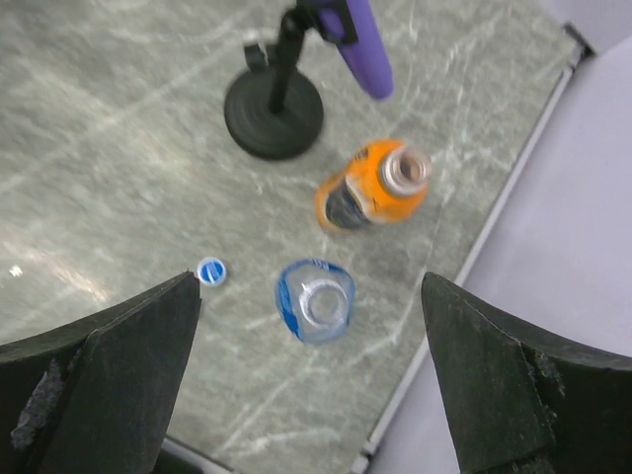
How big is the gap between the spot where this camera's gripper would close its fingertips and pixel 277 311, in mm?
306

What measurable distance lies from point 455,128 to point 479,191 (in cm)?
8.6

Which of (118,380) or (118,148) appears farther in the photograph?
(118,148)

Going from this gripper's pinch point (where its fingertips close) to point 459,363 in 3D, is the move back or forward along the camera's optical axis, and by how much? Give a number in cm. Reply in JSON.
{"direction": "back", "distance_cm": 4.2}

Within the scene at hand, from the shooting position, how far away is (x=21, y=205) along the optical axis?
1.315 ft

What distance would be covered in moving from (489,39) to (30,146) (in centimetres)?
57.2

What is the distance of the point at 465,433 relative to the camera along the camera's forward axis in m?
0.103

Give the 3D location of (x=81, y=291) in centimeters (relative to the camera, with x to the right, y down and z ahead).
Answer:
(-25.5, 6.0, 40.7)

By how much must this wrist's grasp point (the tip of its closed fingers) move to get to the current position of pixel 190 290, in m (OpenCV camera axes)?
(-0.043, 0.002, -0.008)

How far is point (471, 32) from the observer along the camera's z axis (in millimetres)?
515

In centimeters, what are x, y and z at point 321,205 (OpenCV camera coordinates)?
(-0.2, -3.1, 41.4)

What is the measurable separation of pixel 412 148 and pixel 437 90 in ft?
0.923

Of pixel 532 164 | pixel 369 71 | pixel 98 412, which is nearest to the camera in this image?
pixel 98 412

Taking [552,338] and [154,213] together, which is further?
[154,213]

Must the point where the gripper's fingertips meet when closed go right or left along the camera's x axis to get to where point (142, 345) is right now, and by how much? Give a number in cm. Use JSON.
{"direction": "left", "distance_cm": 4.4}

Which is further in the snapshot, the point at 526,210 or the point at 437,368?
the point at 526,210

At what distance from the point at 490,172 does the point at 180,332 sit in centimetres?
47.5

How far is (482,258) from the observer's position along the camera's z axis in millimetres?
507

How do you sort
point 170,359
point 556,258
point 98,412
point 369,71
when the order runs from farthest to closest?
point 556,258, point 369,71, point 170,359, point 98,412

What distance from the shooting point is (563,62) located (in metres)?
0.540

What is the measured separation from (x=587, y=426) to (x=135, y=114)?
475 mm

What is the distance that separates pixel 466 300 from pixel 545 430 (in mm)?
47

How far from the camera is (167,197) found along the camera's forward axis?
0.429 m

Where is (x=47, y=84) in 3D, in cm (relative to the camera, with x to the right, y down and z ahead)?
(-29.6, -16.2, 41.3)

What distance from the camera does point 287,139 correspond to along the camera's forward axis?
442 millimetres

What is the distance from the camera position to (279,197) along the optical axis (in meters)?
0.452

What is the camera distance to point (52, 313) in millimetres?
401
